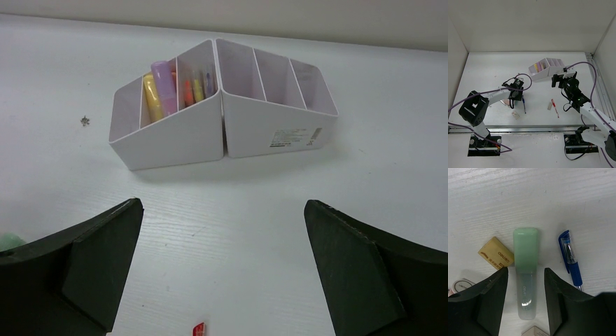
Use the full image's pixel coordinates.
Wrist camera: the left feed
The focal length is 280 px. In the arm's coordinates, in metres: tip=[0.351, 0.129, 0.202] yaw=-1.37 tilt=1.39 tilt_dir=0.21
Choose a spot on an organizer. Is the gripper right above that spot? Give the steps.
Organizer: pixel (210, 136)
Where the gripper would land: (232, 273)
Offset right in the image ≈ -0.023 m
Offset up in the image ≈ 0.152 m
Image right, in the arm's axes = (cos(yaw), sin(yaw)) = (cos(-1.37), sin(-1.37)) = (0.199, -0.980)
Image up, in the arm's axes = (-sin(yaw), cos(yaw)) = (0.980, 0.199)
Move = offset right × image right + offset up × image up = -0.023 × (0.199, -0.980) + 0.152 × (0.980, 0.199) = (0.144, 0.053) m
Target = tip + move = (0.351, 0.129) + (0.144, 0.053) = (0.495, 0.182) m
Length of the move = √(0.144² + 0.053²) = 0.153 m
Lined up (within 0.02 m)? 0.153 ≥ 0.02, so no
